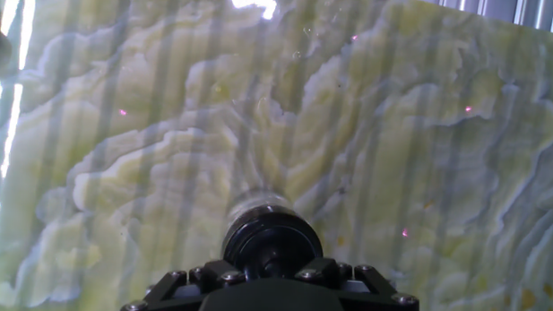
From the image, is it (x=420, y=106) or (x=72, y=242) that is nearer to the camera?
(x=72, y=242)

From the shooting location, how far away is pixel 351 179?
0.38m

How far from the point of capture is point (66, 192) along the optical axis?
351 mm

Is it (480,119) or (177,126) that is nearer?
(177,126)

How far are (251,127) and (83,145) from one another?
14.5 centimetres

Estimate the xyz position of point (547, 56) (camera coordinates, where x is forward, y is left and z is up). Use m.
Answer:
(0.397, -0.266, 0.098)

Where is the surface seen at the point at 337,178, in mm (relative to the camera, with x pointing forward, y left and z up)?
(378, -57, -22)

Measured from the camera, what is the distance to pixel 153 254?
1.185 feet

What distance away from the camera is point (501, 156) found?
395mm

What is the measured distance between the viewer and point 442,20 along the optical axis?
1.259 feet

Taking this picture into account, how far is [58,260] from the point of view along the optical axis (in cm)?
35.3

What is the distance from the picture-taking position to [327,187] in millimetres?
377

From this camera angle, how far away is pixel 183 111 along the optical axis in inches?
14.16

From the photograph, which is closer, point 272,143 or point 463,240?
point 272,143

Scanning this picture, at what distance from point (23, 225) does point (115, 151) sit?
0.10 m

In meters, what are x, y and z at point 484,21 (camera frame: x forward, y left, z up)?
(0.388, -0.199, 0.128)

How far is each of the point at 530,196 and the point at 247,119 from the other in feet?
0.94

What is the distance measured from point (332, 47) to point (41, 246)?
311 mm

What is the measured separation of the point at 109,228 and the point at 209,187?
0.09 meters

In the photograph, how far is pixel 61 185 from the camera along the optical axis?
1.151ft

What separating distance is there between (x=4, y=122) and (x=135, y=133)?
0.11m
